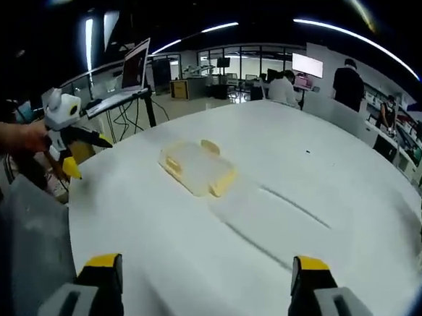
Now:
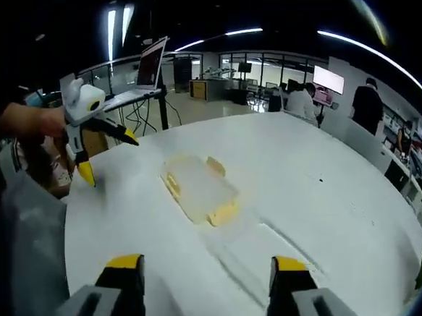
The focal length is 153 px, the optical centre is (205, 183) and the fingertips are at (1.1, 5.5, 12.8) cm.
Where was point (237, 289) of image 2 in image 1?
[250, 249]
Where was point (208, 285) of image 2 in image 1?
[223, 250]
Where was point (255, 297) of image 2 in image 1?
[269, 255]
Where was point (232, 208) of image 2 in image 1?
[232, 179]
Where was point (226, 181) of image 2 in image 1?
[222, 158]
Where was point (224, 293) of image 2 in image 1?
[238, 255]
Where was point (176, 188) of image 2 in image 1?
[178, 169]
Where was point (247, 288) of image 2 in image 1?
[260, 246]
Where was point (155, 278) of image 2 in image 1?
[170, 255]
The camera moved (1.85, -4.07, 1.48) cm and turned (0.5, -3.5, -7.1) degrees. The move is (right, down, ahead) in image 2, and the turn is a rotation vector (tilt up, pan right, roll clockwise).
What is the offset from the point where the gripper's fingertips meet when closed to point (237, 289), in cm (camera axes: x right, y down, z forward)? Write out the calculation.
Same point in image 1: (250, 249)
Lens distortion: too large to triangulate
Depth by eye ≈ 15.9 cm
Right of the camera ≈ 4.0 cm
Down from the camera ≈ 13.7 cm
From the fingertips = (right, down, depth) − fingertips = (4.0, 13.7, 15.9) − (1.1, 5.5, 12.8) = (2.9, 8.2, 3.1) cm
Would the fingertips close on that exact spot? no
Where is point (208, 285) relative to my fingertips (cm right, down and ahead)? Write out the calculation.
Same point in image 1: (223, 250)
Lens distortion: too large to triangulate
Depth by eye ≈ 16.4 cm
Right of the camera ≈ 0.4 cm
Down from the camera ≈ 13.2 cm
From the fingertips = (right, down, depth) − fingertips = (0.4, 13.2, 16.4) − (1.1, 5.5, 12.8) = (-0.7, 7.7, 3.6) cm
Would the fingertips close on that exact spot? no
